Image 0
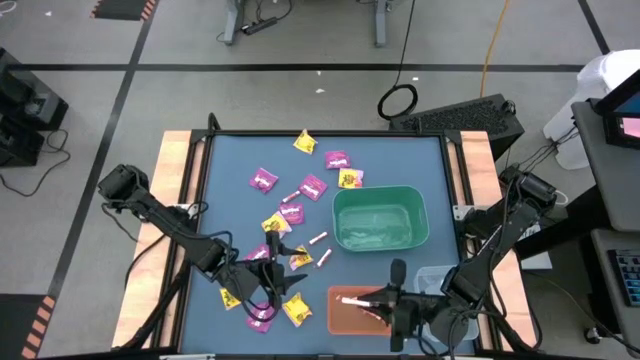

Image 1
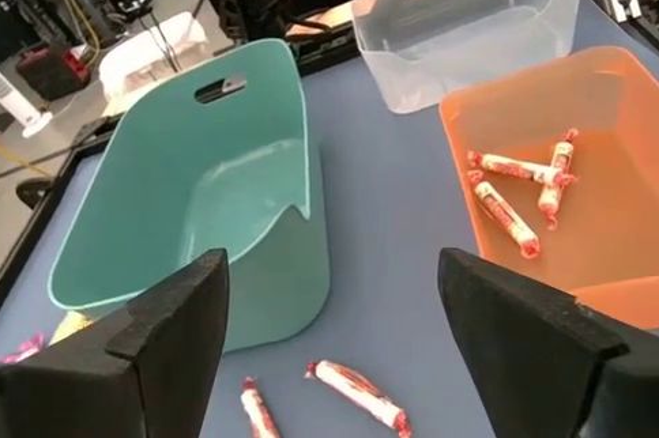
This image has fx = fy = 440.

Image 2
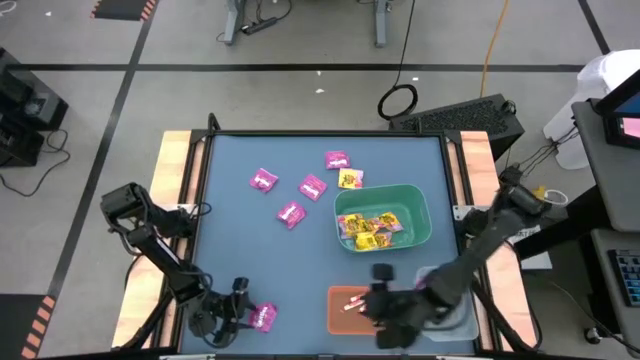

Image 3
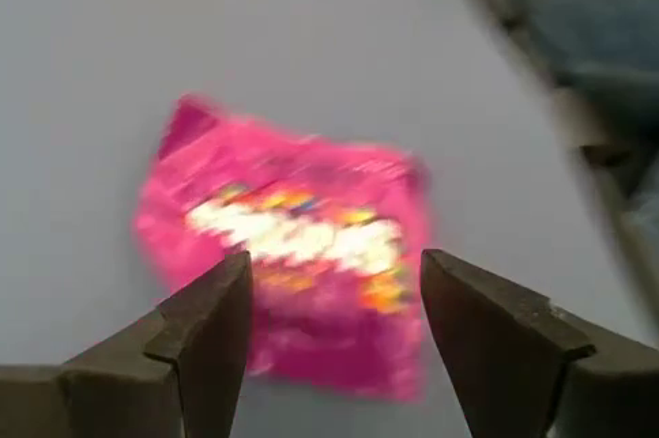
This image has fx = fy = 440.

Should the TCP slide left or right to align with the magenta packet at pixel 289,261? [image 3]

left

